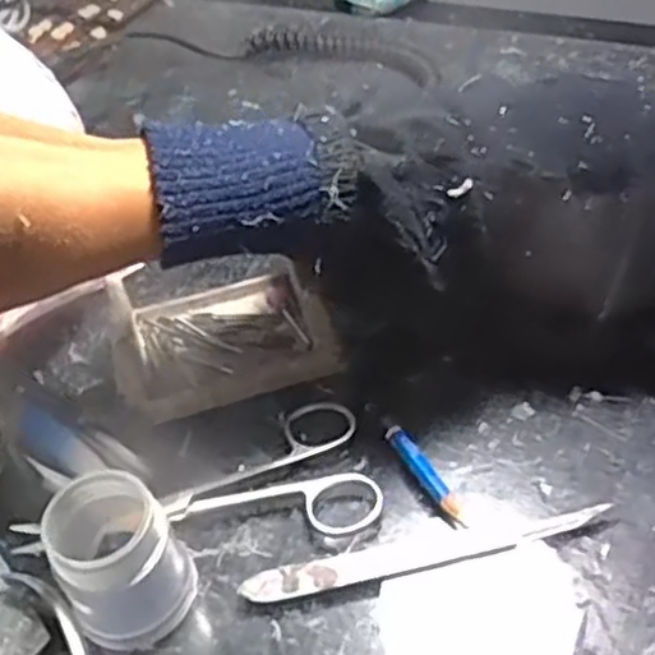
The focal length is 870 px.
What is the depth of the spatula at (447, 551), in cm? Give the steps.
Edges: (240, 596), (612, 504)
Actual size across the line of sight ~ 13.9 cm
Size in the image = sqrt((612 - 240)**2 + (596 - 504)**2) = 383 px
Depth = focal length * actual size / size in the image = 870 * 13.9 / 383 = 31.6 cm
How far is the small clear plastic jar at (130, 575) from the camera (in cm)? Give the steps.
Edges: (72, 479), (160, 641)
Actual size across the line of sight ~ 6.4 cm
Size in the image = sqrt((160 - 72)**2 + (641 - 479)**2) = 184 px
Depth = focal length * actual size / size in the image = 870 * 6.4 / 184 = 30.3 cm
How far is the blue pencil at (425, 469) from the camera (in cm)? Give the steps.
Edges: (389, 427), (464, 526)
Actual size across the line of sight ~ 4.8 cm
Size in the image = sqrt((464 - 389)**2 + (526 - 427)**2) = 124 px
Depth = focal length * actual size / size in the image = 870 * 4.8 / 124 = 33.7 cm
